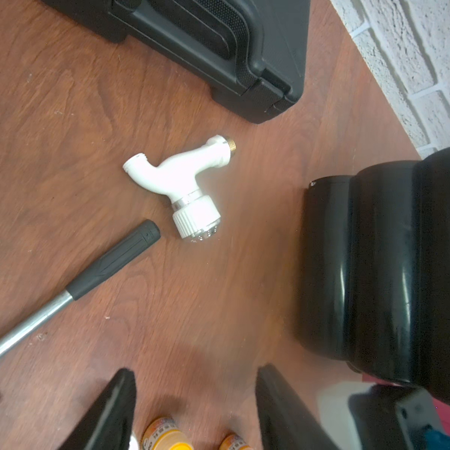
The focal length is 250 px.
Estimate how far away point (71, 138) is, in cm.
18.7
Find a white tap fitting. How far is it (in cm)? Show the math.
Position in the image: (170, 180)
Edges: (178, 153), (198, 240)
Span in pixels = √((198 - 178)² + (240 - 153)²) = 89 px
Real span ≈ 7.1 cm
Distance from the camera = focal length × real span / span in pixels = 250 × 7.1 / 89 = 19.9 cm
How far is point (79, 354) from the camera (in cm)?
18.6
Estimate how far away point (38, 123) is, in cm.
17.6
